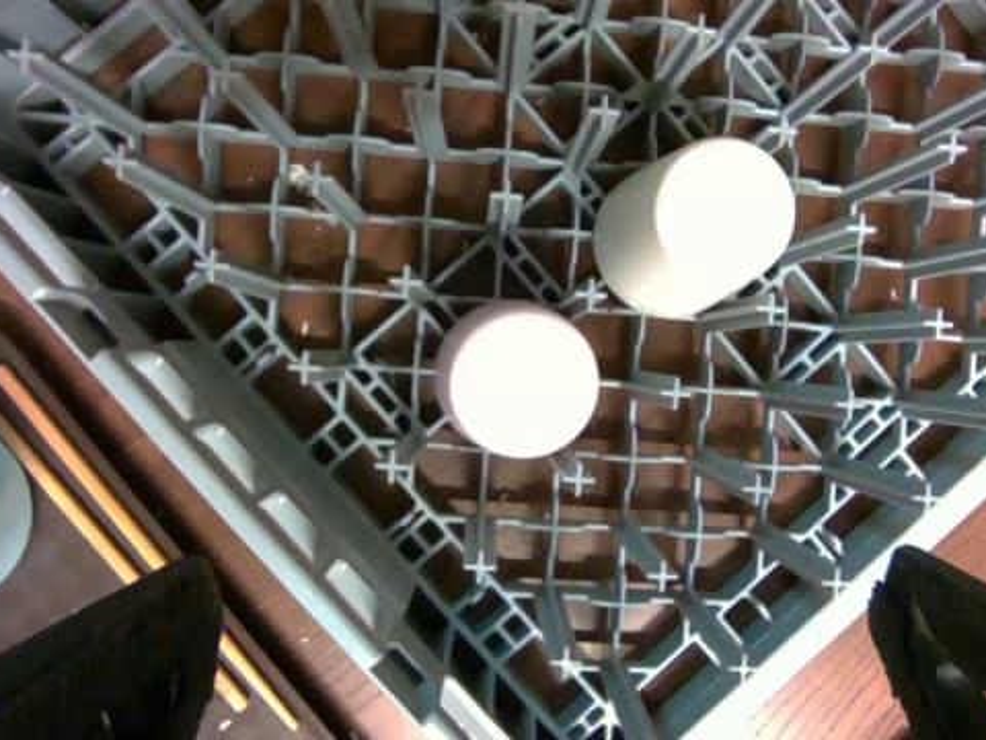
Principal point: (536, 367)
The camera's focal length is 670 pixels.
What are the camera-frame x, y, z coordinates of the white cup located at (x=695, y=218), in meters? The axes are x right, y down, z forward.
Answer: (0.061, -0.057, 0.258)
